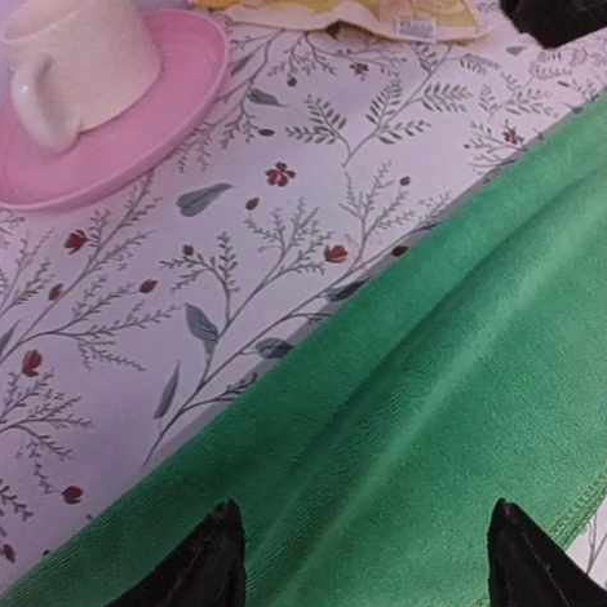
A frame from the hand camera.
Query: Does the green towel at x=508, y=364 lie on the left-hand or right-hand side of the gripper?
[1] right [2] left
Result: 1
Query: Does the pink saucer at x=23, y=177 lie on the left-hand or right-hand side of the gripper?
[1] left [2] right
Result: 1
Query: Does the yellow printed towel at x=408, y=20 lie on the left-hand or right-hand side of the gripper?
[1] left [2] right
Result: 2
